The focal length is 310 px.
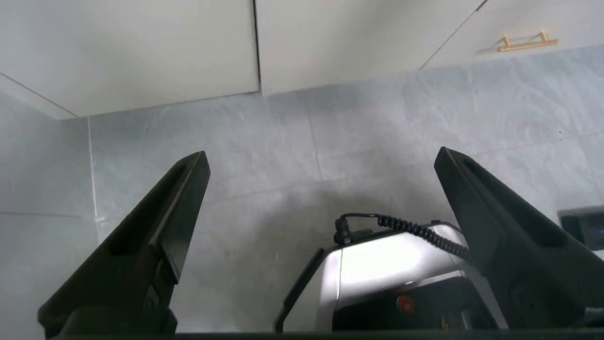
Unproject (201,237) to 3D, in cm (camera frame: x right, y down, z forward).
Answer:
(-23.4, 15.9, 74.0)

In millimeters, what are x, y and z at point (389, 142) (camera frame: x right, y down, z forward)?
(247, -81, 835)

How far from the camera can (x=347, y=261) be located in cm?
52.6

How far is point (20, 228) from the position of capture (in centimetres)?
50.3

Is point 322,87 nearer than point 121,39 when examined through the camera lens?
No

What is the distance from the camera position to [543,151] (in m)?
0.873

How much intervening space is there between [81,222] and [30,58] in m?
0.372

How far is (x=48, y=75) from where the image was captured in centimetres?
47.9

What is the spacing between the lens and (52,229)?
574mm

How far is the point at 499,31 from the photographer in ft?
2.172

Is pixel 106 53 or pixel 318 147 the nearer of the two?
pixel 106 53

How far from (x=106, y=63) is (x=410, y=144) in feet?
2.337

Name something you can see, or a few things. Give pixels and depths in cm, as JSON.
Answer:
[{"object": "grey tiled floor", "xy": [282, 179], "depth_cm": 78.8}]

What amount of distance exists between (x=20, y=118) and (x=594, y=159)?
139.9 cm

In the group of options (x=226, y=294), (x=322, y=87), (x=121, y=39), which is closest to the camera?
(x=121, y=39)

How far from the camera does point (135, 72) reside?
1.725ft

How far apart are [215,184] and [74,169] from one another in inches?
11.94

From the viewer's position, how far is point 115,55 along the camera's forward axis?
469mm
